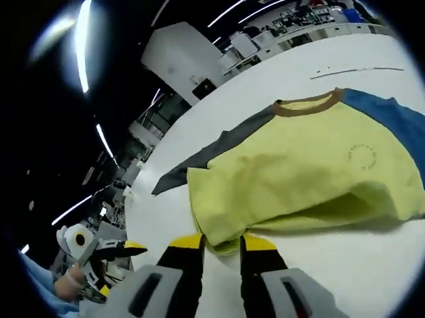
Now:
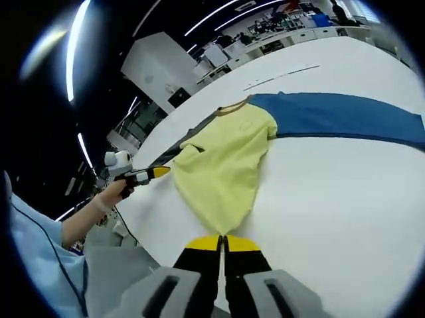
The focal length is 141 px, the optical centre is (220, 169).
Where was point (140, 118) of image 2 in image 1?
[163, 110]
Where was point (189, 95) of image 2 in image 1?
[215, 86]
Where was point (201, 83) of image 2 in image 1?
[228, 75]
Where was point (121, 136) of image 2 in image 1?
[144, 127]
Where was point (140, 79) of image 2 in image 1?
[162, 69]
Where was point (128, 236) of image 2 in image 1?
hidden
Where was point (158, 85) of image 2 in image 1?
[182, 76]
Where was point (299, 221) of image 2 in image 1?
out of view
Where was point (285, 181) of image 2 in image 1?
out of view
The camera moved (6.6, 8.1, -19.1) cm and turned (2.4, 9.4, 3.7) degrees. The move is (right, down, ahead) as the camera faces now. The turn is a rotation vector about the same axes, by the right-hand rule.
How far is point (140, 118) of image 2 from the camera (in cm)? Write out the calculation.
Same point in image 1: (163, 110)
Lens distortion: too large to triangulate
Depth by eye ≈ 446.8 cm
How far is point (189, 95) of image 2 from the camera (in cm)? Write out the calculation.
Same point in image 1: (215, 86)
Lens distortion: too large to triangulate
Depth by eye ≈ 242.4 cm
